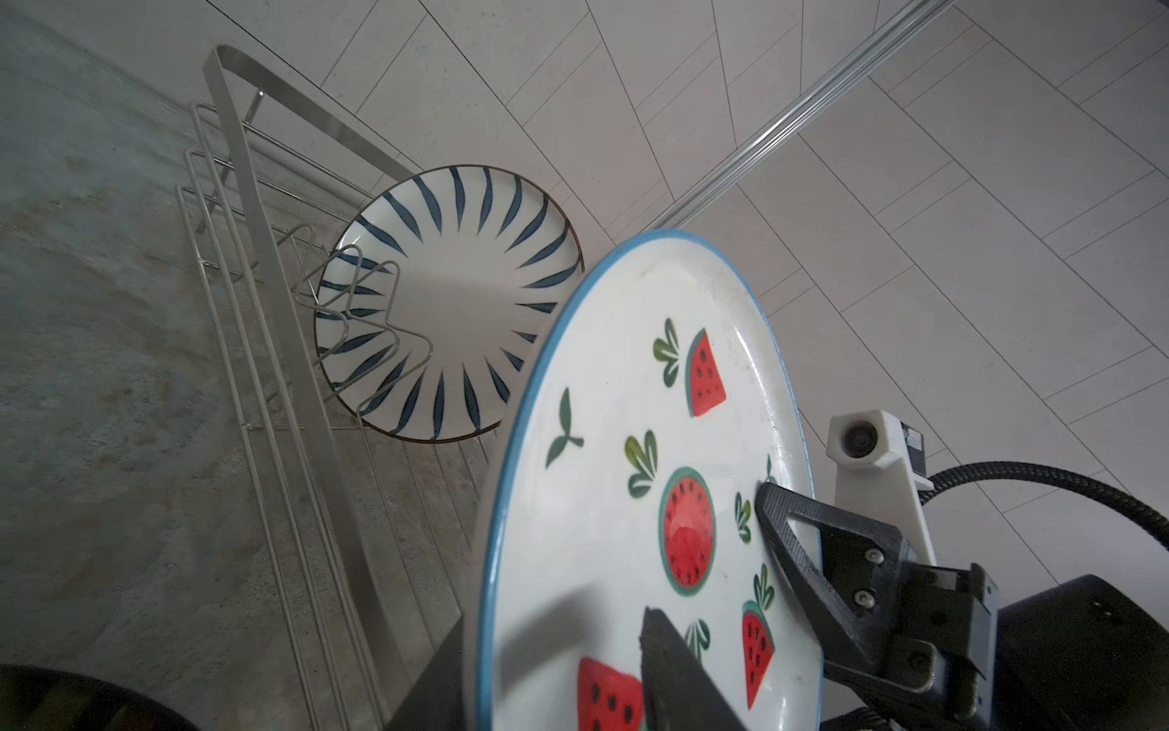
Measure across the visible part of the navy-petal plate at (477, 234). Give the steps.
Real size ≈ 20.3 cm
Edge pixels: (368, 424), (508, 172)
Size in the image = √((508 − 368)² + (424 − 172)²) = 288 px
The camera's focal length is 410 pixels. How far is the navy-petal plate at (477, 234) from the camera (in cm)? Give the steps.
Distance from the camera = focal length × real size ÷ size in the image = 410 × 20.3 ÷ 288 = 28.9 cm
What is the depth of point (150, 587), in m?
0.18
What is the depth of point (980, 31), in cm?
63.4
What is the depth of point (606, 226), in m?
0.77
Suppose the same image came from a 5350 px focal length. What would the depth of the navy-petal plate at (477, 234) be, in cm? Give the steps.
Distance from the camera = focal length × real size ÷ size in the image = 5350 × 20.3 ÷ 288 = 377.1 cm
